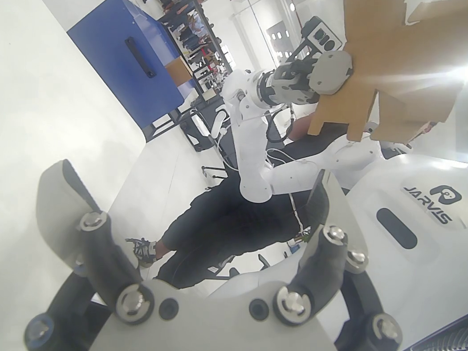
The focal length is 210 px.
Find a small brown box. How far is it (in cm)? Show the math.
Location: (177, 67)
Edges: (173, 60), (186, 81)
Apparent size = √((186 − 173)² + (81 − 60)²) = 25 px
Actual size ≈ 9.0 cm
Distance from the camera = focal length × actual size / apparent size = 210 × 9.0 / 25 = 75.6 cm
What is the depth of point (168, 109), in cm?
80.1
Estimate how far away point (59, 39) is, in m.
0.51
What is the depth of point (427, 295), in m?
0.24
